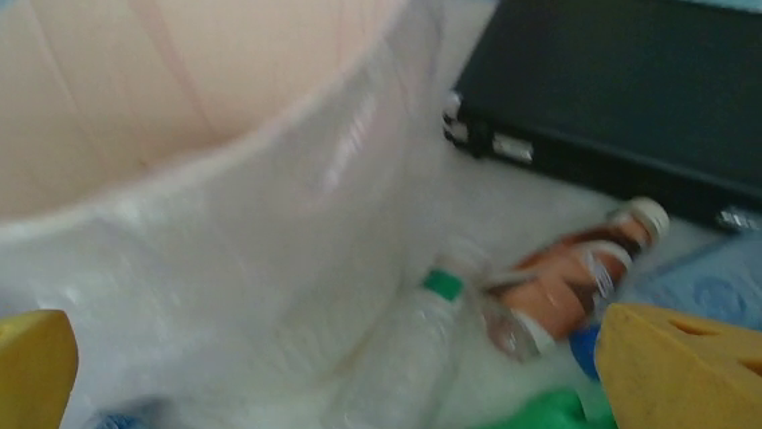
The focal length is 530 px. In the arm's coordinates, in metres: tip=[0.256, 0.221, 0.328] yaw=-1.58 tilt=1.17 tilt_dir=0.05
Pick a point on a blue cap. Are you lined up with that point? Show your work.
Blue cap: pixel (581, 341)
Where the gripper would land if lowered straight down: below the picture
Gap right in the picture ~ 0.126 m
Gap up in the picture ~ 0.087 m
Picture right, in the arm's axes = (cos(yaw), sin(yaw)) = (cos(-1.58), sin(-1.58)) = (-0.009, -1.000)
Picture up, in the arm's axes = (-sin(yaw), cos(yaw)) = (1.000, -0.009)
Move = gap right * picture right + gap up * picture up = 0.126 * (-0.009, -1.000) + 0.087 * (1.000, -0.009) = (0.086, -0.127) m
Target = tip + move = (0.256, 0.221) + (0.086, -0.127) = (0.342, 0.094) m
Length of the move = sqrt(0.086**2 + (-0.127)**2) = 0.153 m
Lined up (within 0.02 m)? 0.153 >= 0.02, so no
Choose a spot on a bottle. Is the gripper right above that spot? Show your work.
Bottle: pixel (545, 298)
Where the gripper would land if lowered straight down: below the picture
Gap right in the picture ~ 0.104 m
Gap up in the picture ~ 0.107 m
Picture right, in the arm's axes = (cos(yaw), sin(yaw)) = (cos(-1.58), sin(-1.58)) = (-0.009, -1.000)
Picture up, in the arm's axes = (-sin(yaw), cos(yaw)) = (1.000, -0.009)
Move = gap right * picture right + gap up * picture up = 0.104 * (-0.009, -1.000) + 0.107 * (1.000, -0.009) = (0.106, -0.105) m
Target = tip + move = (0.256, 0.221) + (0.106, -0.105) = (0.362, 0.116) m
Length of the move = sqrt(0.106**2 + (-0.105)**2) = 0.149 m
Lined up (within 0.02 m)? 0.149 >= 0.02, so no
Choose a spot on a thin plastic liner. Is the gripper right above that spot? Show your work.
Thin plastic liner: pixel (173, 35)
Where the gripper would land if lowered straight down: below the picture
Gap right in the picture ~ -0.137 m
Gap up in the picture ~ 0.280 m
Picture right, in the arm's axes = (cos(yaw), sin(yaw)) = (cos(-1.58), sin(-1.58)) = (-0.009, -1.000)
Picture up, in the arm's axes = (-sin(yaw), cos(yaw)) = (1.000, -0.009)
Move = gap right * picture right + gap up * picture up = -0.137 * (-0.009, -1.000) + 0.280 * (1.000, -0.009) = (0.281, 0.134) m
Target = tip + move = (0.256, 0.221) + (0.281, 0.134) = (0.537, 0.355) m
Length of the move = sqrt(0.281**2 + 0.134**2) = 0.311 m
Lined up (within 0.02 m)? 0.311 >= 0.02, so no
